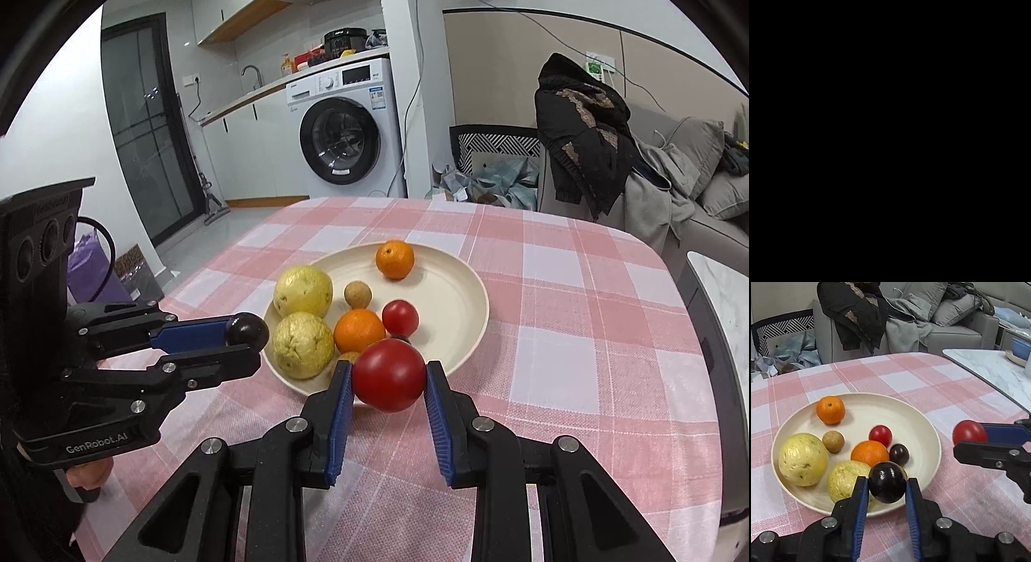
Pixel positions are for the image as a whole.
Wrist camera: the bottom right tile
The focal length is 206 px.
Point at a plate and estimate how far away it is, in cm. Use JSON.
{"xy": [928, 435], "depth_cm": 29.6}
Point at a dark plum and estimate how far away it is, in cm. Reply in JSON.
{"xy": [887, 486], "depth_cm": 12.4}
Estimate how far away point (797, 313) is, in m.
1.561
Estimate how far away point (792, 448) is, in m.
0.206
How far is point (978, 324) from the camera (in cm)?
160.9
